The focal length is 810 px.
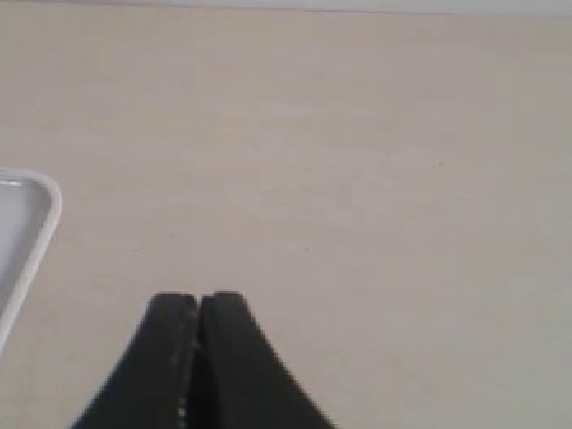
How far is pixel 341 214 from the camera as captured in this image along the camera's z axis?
45.2cm

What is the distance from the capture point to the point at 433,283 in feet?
1.380

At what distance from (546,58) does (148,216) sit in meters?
0.304

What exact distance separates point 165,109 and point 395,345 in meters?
0.217

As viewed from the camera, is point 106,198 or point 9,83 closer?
point 106,198

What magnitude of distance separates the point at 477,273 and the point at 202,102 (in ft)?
0.664

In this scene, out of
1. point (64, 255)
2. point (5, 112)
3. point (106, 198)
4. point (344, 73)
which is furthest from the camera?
point (344, 73)

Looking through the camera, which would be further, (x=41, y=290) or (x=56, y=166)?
(x=56, y=166)

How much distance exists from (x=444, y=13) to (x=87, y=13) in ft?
0.883

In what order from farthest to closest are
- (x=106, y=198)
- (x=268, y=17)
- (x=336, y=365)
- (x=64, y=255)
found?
(x=268, y=17) > (x=106, y=198) > (x=64, y=255) > (x=336, y=365)

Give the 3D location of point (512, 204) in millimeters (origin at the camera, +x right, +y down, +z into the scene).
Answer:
(122, -7, 465)

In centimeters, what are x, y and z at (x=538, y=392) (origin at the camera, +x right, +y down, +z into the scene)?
(10.8, 7.6, 38.1)

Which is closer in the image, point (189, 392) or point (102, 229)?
point (189, 392)

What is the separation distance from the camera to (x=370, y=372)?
0.382m

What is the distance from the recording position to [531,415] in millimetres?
372

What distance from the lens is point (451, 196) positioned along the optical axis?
1.535 ft

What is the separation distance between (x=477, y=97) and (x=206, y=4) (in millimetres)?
216

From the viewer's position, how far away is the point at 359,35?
1.932ft

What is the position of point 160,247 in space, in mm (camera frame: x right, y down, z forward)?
(-66, 18, 427)

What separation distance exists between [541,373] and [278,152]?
18.6 centimetres

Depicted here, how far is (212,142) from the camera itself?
19.39 inches

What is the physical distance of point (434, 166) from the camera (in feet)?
1.590

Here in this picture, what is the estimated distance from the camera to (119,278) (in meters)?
0.410
